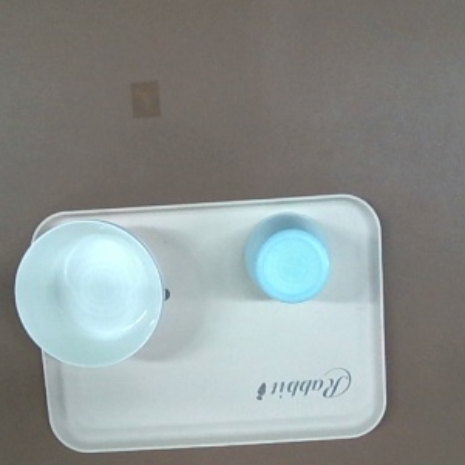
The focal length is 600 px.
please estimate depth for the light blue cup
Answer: 42.3 centimeters
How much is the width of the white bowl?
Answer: 11.9 centimeters
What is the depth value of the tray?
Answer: 54.8 centimeters
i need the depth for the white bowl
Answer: 51.5 centimeters
